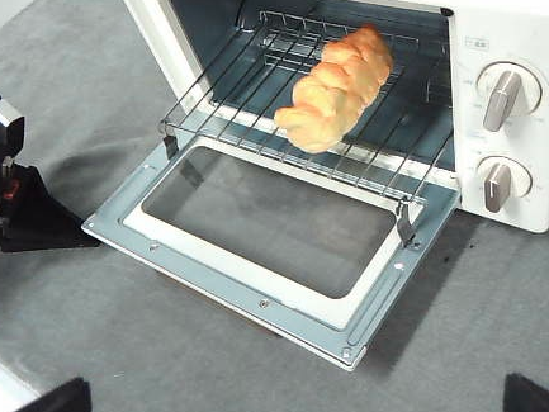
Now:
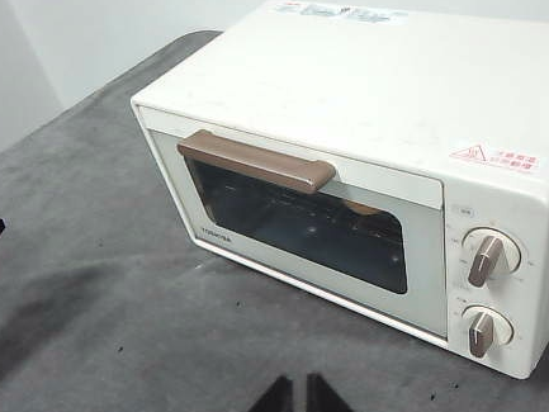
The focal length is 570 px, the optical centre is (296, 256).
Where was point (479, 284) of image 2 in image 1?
[496, 129]
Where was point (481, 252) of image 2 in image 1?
[497, 90]
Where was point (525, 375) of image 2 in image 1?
[544, 229]
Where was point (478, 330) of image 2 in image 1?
[494, 182]
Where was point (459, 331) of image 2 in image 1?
[474, 187]
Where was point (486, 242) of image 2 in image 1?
[503, 79]
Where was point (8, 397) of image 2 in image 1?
[21, 287]
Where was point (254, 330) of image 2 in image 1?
[260, 206]
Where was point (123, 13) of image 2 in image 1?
out of view
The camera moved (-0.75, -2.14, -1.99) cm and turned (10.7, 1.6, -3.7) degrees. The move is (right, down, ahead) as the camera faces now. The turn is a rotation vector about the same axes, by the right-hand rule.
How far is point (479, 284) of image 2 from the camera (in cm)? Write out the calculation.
Same point in image 1: (496, 129)
Lens distortion: small
Corrected for the turn = (496, 129) rotated by (-10.7, -1.6, 3.7) degrees = (478, 250)
Shift in y = 250 - 284 = -34 px
Pixels from centre = 250 - 256 = -6 px
Depth = (focal length × move down - pixels from centre × move ahead) / shift = (570 × (-2.14) - (-6) × (-1.99)) / (-34) = (-1219.8 - 11.94) / (-34) = -1231.74 / (-34) = 36.2 cm
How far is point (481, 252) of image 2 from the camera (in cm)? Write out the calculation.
Same point in image 1: (497, 90)
Lens distortion: small
Corrected for the turn = (497, 90) rotated by (-10.7, -1.6, 3.7) degrees = (479, 214)
Shift in y = 214 - 252 = -38 px
Pixels from centre = 214 - 256 = -42 px
Depth = (focal length × move down - pixels from centre × move ahead) / shift = (570 × (-2.14) - (-42) × (-1.99)) / (-38) = (-1219.8 - 83.58) / (-38) = -1303.38 / (-38) = 34.3 cm
